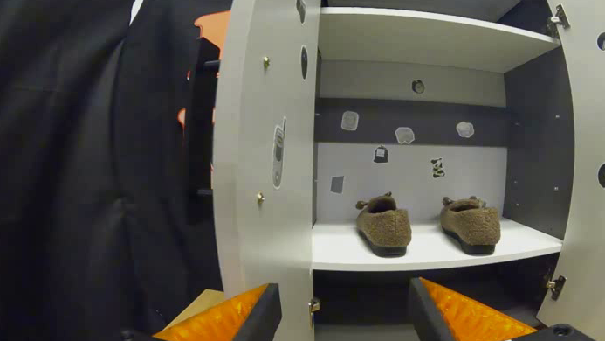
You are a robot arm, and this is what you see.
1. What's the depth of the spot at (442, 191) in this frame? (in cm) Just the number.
64.9
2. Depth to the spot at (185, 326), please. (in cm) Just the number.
9.5
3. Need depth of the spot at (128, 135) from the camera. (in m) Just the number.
0.821
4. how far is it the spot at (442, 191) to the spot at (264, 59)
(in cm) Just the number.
62.6
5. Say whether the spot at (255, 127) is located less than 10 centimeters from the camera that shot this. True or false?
false
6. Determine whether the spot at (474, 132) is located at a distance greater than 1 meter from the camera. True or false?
false
